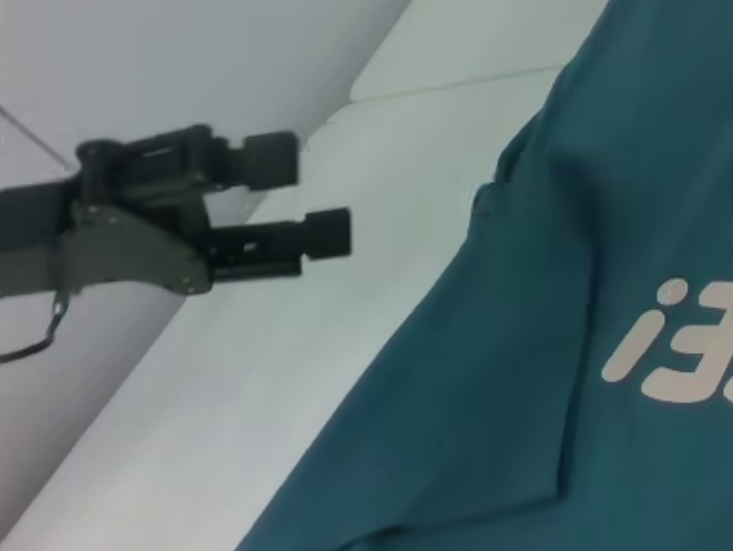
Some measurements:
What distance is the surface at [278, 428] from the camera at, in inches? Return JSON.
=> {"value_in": 25.0}
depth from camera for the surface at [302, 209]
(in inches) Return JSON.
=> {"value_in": 32.0}
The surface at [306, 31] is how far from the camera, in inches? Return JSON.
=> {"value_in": 36.9}
